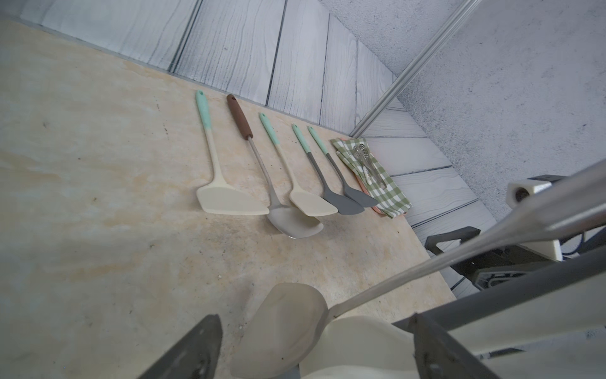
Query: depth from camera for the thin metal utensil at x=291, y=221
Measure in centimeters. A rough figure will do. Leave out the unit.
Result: 38
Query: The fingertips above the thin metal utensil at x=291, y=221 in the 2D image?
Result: no
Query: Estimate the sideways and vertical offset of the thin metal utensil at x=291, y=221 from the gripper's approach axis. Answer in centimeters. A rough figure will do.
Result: 3 to the left, 11 down
